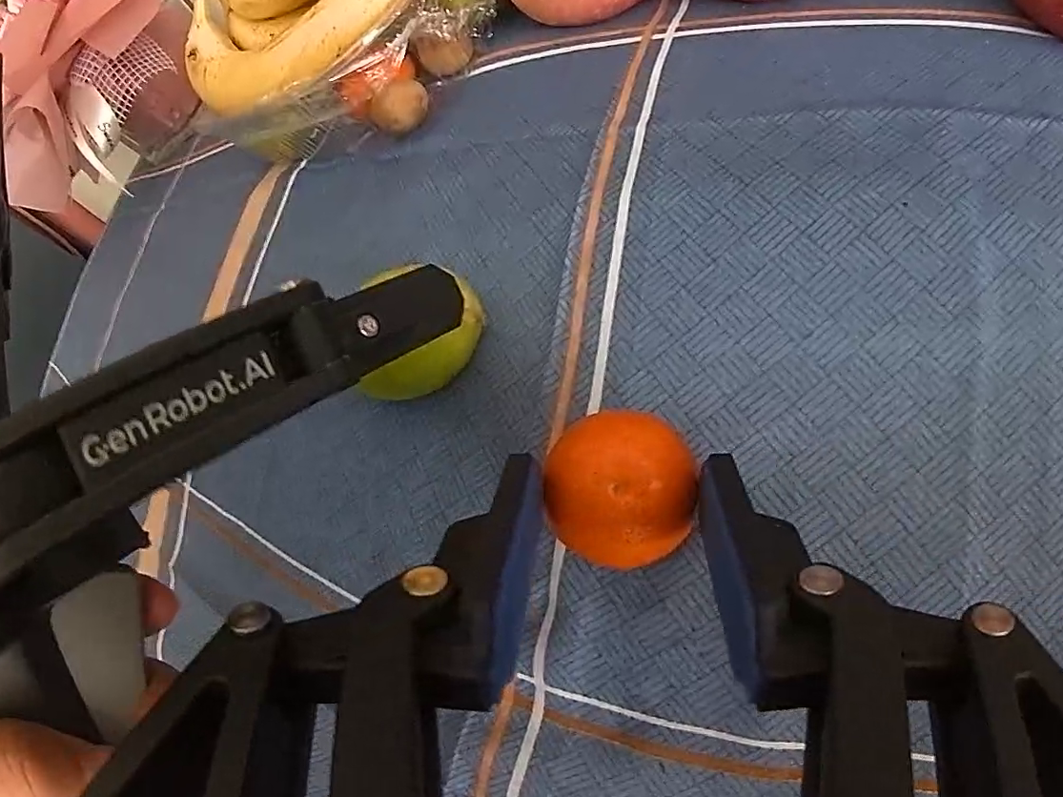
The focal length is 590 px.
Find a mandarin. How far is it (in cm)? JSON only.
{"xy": [619, 477], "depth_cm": 12.0}
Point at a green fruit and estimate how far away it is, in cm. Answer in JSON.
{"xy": [418, 374], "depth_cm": 16.5}
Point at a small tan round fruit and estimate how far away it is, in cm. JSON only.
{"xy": [402, 103], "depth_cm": 23.5}
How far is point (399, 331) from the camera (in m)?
0.14
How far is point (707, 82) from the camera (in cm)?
18.8
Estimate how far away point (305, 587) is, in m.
0.17
